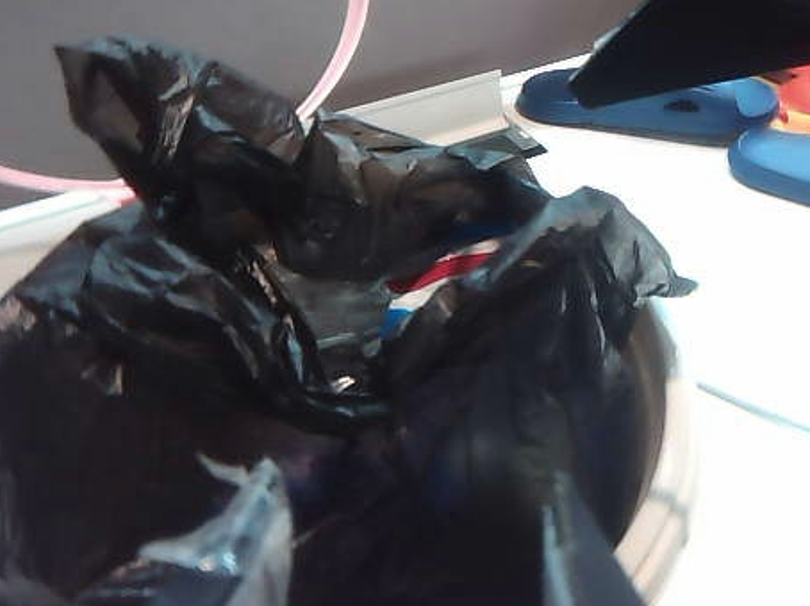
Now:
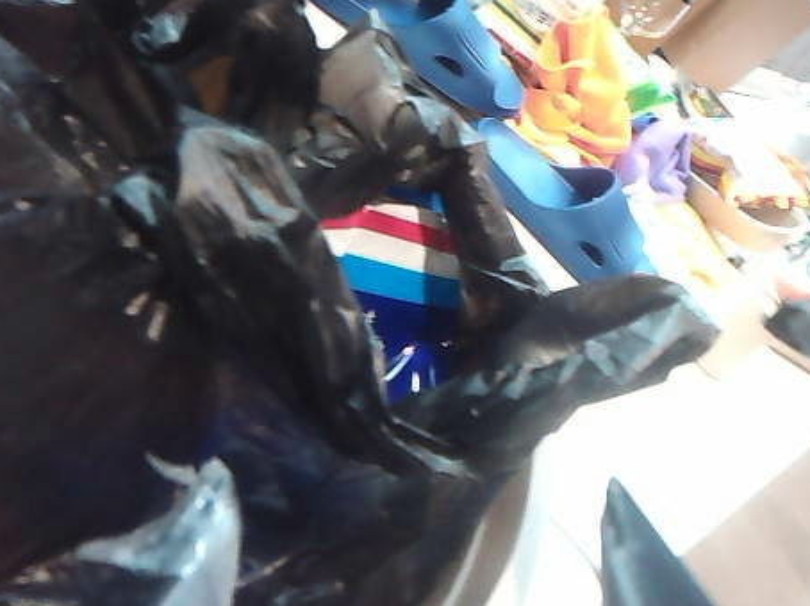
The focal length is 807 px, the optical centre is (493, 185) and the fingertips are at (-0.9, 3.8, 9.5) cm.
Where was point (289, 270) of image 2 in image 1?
[190, 311]
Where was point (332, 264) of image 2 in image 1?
[234, 298]
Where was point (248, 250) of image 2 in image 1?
[149, 309]
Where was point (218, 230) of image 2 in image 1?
[123, 304]
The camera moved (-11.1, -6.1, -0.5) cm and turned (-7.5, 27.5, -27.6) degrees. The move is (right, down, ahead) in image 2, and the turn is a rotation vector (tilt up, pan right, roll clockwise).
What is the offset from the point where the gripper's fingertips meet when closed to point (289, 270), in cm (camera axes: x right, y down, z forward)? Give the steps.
Same point in image 1: (190, 311)
Lens distortion: small
Without the rotation = (190, 311) rotated by (7.5, -27.5, 27.6) degrees = (-398, -101)
Disparity in x = -398 − 289 = -687 px
Pixels from centre = -398 − 493 = -891 px
Depth = (focal length × move right − pixels from centre × move ahead) ÷ disparity = (807 × (-11.1) − (-891) × (-0.5)) ÷ (-687) = (-8957.7 − 445.5) ÷ (-687) = -9403.2 ÷ (-687) = 13.7 cm
Right of the camera = (x − centre x) × depth ÷ focal length = (289 − 493) × 13.7 ÷ 807 = -3.5 cm
Down from the camera = (y − centre y) × depth ÷ focal length = (270 − 185) × 13.7 ÷ 807 = 1.4 cm
Offset = (right, down, depth) − fingertips = (-3.5, 1.4, 13.7) − (-0.9, 3.8, 9.5) = (-2.6, -2.4, 4.2) cm
Would the fingertips close on that exact spot? no
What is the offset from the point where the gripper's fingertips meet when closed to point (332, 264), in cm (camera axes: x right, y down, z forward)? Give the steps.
Same point in image 1: (234, 298)
Lens distortion: small
Without the rotation = (234, 298) rotated by (7.5, -27.5, 27.6) degrees = (-311, -82)
Disparity in x = -311 − 332 = -643 px
Pixels from centre = -311 − 493 = -804 px
Depth = (focal length × move right − pixels from centre × move ahead) ÷ disparity = (807 × (-11.1) − (-804) × (-0.5)) ÷ (-643) = (-8957.7 − 402) ÷ (-643) = -9359.7 ÷ (-643) = 14.6 cm
Right of the camera = (x − centre x) × depth ÷ focal length = (332 − 493) × 14.6 ÷ 807 = -2.9 cm
Down from the camera = (y − centre y) × depth ÷ focal length = (264 − 185) × 14.6 ÷ 807 = 1.4 cm
Offset = (right, down, depth) − fingertips = (-2.9, 1.4, 14.6) − (-0.9, 3.8, 9.5) = (-2.0, -2.4, 5.1) cm
Would the fingertips close on that exact spot? no
